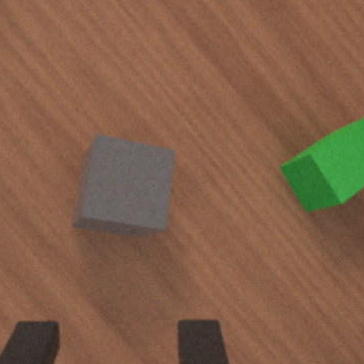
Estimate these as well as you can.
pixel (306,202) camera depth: 270mm
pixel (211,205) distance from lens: 253mm
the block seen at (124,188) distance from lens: 196mm
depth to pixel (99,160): 194mm
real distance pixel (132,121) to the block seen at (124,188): 63mm
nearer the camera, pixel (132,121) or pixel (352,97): Pixel (132,121)
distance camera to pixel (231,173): 262mm
